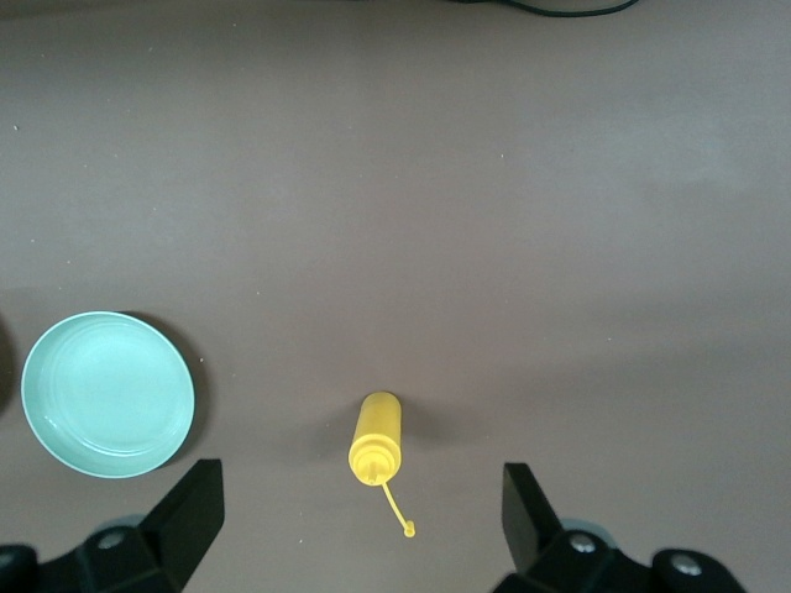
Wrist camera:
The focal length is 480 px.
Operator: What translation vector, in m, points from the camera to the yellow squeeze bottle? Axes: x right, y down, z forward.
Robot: (-0.021, 0.138, 0.425)
